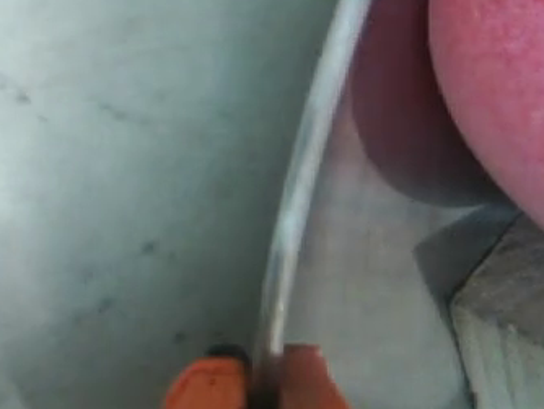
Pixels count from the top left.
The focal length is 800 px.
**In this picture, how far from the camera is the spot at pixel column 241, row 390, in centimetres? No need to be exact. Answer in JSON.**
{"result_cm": 10}

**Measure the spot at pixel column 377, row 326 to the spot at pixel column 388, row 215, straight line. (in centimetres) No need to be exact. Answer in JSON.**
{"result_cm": 2}

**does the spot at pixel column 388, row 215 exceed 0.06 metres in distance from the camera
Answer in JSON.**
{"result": true}

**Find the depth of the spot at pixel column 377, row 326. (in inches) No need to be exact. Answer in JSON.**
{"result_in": 6}

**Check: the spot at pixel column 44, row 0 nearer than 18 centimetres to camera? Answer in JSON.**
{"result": true}

